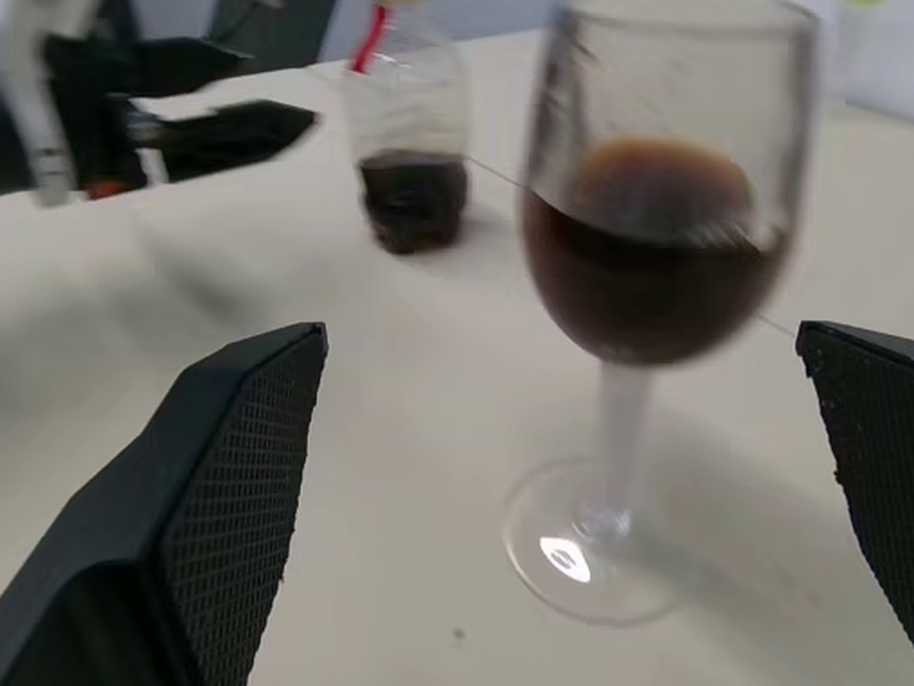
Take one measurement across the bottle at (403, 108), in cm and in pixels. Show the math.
Actual size ≈ 6.5 cm
Endpoints: (348, 108), (466, 108)
Size in pixels = 466 - 348 = 118 px
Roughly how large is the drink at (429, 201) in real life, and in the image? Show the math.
Actual size ≈ 5.9 cm
Endpoints: (364, 201), (465, 201)
Size in pixels = 465 - 364 = 101 px
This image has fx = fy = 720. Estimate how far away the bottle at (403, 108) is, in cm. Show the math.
Distance from the camera = focal length · actual size / size in pixels = 720 · 6.5 / 118 = 39.7 cm
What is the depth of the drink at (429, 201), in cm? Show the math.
Distance from the camera = focal length · actual size / size in pixels = 720 · 5.9 / 101 = 42.1 cm
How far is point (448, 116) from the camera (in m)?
0.39
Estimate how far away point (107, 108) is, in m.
0.28
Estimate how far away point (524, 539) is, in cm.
24.9
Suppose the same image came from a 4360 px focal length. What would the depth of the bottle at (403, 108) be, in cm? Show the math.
Distance from the camera = focal length · actual size / size in pixels = 4360 · 6.5 / 118 = 240.2 cm
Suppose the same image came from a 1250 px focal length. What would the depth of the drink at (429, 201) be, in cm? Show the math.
Distance from the camera = focal length · actual size / size in pixels = 1250 · 5.9 / 101 = 73.0 cm
